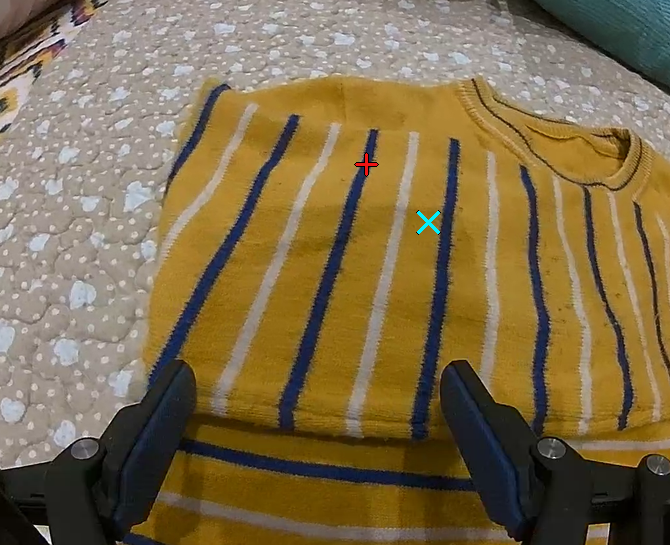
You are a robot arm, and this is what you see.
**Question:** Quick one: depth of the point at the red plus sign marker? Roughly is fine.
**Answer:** 180 mm.

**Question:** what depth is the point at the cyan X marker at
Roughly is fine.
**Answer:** 164 mm.

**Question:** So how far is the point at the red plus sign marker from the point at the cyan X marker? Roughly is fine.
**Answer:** 41 mm.

